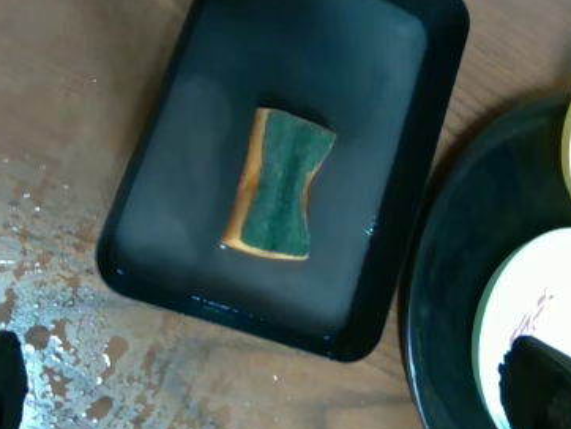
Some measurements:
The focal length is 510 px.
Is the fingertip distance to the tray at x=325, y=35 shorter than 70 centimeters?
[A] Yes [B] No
A
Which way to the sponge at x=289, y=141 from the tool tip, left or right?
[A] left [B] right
B
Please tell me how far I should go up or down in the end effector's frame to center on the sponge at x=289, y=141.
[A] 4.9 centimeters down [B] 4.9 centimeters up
A
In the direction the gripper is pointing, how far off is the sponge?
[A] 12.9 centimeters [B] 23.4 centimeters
B
